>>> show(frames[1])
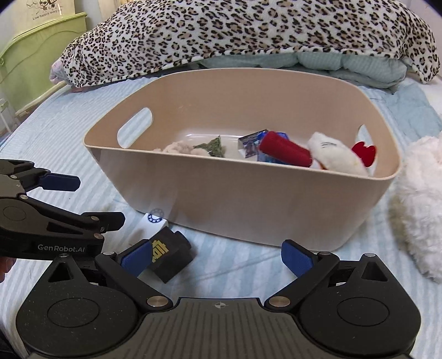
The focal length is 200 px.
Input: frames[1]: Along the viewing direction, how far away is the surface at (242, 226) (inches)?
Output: 6.9
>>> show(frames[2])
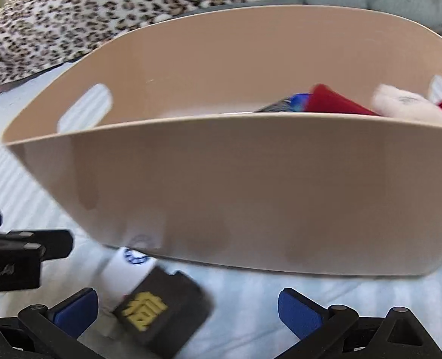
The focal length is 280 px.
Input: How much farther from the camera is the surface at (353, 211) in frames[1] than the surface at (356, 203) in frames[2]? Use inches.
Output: 0.9
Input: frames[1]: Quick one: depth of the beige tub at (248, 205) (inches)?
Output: 5.8
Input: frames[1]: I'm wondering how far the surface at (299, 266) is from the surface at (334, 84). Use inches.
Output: 9.3
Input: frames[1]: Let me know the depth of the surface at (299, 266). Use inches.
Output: 4.2
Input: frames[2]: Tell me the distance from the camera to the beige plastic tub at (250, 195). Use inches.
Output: 4.3
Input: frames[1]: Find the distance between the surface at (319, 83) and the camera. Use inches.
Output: 8.8
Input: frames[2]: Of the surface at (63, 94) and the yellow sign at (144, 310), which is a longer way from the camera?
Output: surface at (63, 94)
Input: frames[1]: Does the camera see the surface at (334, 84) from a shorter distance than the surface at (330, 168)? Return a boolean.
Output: False
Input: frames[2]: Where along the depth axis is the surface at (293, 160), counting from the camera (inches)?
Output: 3.5
